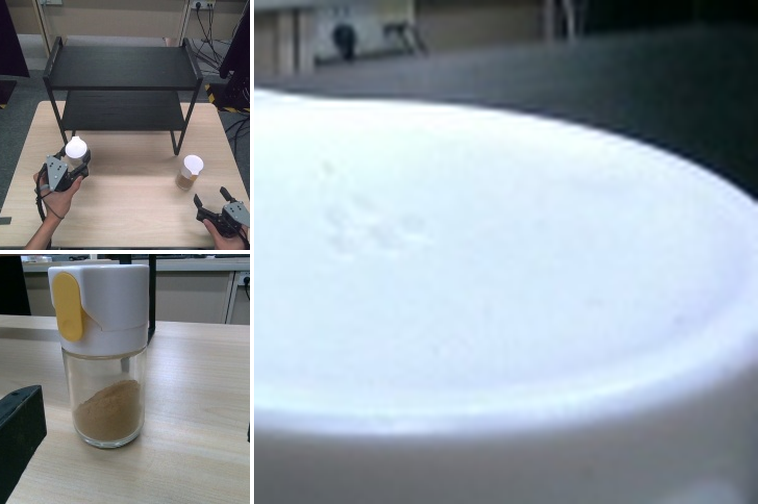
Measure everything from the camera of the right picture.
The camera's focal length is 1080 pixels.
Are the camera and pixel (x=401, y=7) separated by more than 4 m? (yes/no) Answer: no
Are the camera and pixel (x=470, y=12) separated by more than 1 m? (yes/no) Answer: yes
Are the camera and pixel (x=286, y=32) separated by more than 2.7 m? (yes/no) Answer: no
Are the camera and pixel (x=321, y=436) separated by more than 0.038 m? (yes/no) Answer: yes
